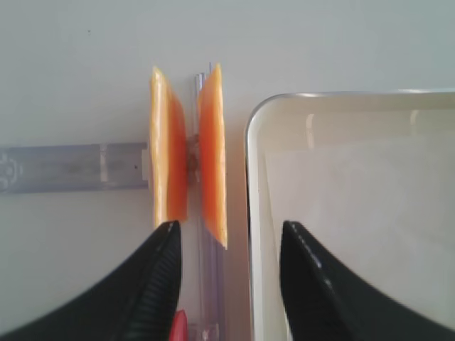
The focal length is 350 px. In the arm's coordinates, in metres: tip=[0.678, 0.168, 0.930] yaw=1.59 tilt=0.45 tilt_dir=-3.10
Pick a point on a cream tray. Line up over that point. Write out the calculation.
Cream tray: at (256, 214)
Going straight down, the gripper lands at: (230, 217)
Offset right in the picture ≈ 0.019 m
Offset up in the picture ≈ -0.006 m
Picture right, in the arm's axes = (cos(yaw), sin(yaw)) = (cos(1.59), sin(1.59)) = (-0.019, 1.000)
Picture up, in the arm's axes = (-sin(yaw), cos(yaw)) = (-1.000, -0.019)
Move = offset right * picture right + offset up * picture up = 0.019 * (-0.019, 1.000) + (-0.006) * (-1.000, -0.019) = (0.006, 0.019) m
New position = tip + move = (0.678, 0.168) + (0.006, 0.019) = (0.684, 0.187) m
Length of the move = sqrt(0.006^2 + 0.019^2) = 0.01992 m
Lined up to begin with (within 0.02 m)? 0.01992 < 0.02, so yes
